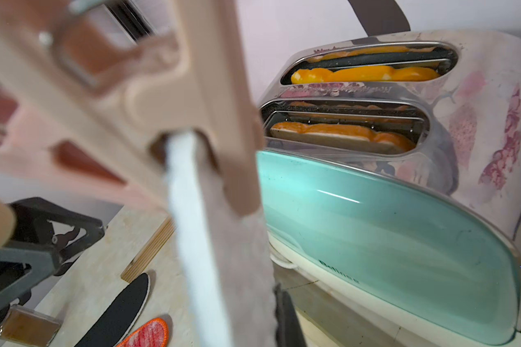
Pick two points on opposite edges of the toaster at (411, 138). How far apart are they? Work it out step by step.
Actual size ≈ 23.7 cm
Endpoints: (407, 329), (414, 32)
Apparent size = √((414 − 407)² + (329 − 32)²) = 297 px
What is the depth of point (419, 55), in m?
0.209
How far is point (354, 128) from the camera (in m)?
0.209
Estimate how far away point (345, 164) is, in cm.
17.0
